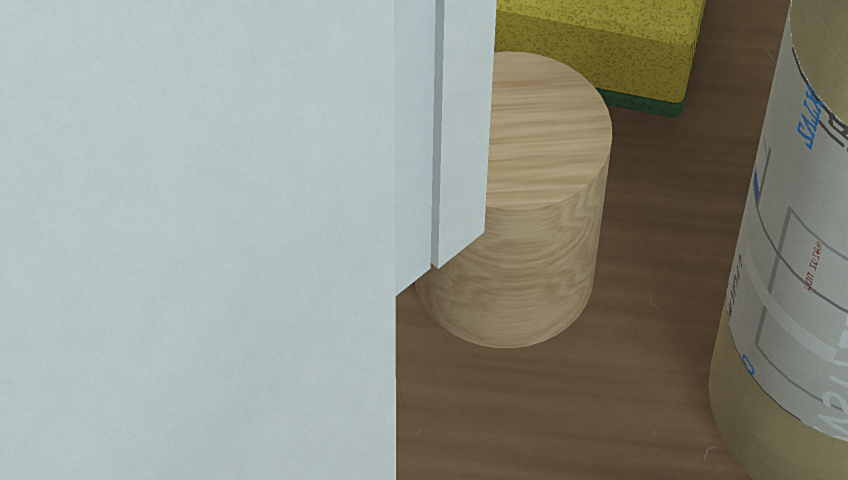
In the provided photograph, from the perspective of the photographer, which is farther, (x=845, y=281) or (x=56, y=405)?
(x=845, y=281)

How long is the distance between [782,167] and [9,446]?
239 mm

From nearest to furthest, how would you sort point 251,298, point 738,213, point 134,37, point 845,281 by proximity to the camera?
point 134,37 < point 251,298 < point 845,281 < point 738,213

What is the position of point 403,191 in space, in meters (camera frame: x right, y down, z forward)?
(-0.004, -0.008, 0.390)

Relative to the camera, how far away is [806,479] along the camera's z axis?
559 millimetres

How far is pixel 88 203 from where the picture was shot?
0.268 metres

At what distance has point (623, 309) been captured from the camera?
605mm

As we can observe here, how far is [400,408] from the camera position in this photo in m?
0.587

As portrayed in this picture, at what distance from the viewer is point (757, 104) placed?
644 mm

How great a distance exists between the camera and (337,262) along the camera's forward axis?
0.327 metres

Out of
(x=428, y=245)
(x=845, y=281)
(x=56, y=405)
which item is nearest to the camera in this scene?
(x=56, y=405)

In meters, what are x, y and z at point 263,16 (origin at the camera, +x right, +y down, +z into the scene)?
(-0.019, -0.027, 0.270)

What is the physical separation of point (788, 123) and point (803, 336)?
0.201ft

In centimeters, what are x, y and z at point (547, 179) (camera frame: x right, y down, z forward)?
(3.0, -1.5, 55.0)

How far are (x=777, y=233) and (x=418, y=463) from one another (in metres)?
0.126

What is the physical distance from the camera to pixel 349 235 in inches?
12.75

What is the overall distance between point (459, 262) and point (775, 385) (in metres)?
0.087

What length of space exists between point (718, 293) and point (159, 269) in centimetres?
33.8

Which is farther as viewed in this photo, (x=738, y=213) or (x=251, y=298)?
(x=738, y=213)

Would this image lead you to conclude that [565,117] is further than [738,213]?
No

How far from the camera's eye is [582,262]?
1.903ft

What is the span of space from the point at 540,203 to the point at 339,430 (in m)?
0.188

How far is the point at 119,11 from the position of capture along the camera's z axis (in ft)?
0.812
